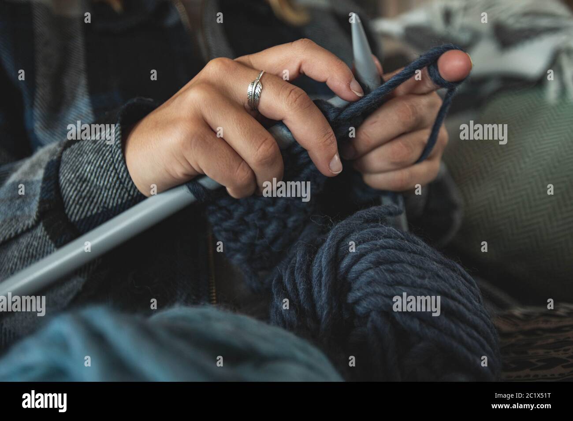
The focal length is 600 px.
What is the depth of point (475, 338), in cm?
30.7
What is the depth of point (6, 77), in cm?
49.1
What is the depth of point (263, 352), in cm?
25.9
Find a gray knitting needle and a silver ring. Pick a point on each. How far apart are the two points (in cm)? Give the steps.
Gray knitting needle: at (369, 85), depth: about 35.5 cm
Silver ring: at (254, 92), depth: about 34.8 cm
Difference in the image plane: about 6.7 cm
Depth difference = 35.5 - 34.8 = 0.7 cm
Total distance = sqrt(difference in the image plane^2 + depth difference^2) = sqrt(6.7^2 + 0.7^2) = 6.7 cm
